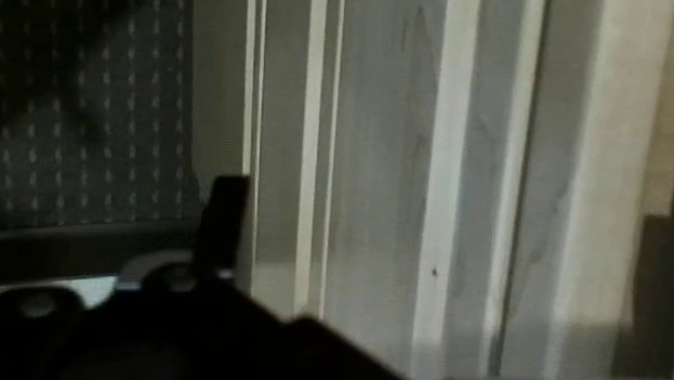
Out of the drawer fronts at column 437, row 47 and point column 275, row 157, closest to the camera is the drawer fronts at column 437, row 47.
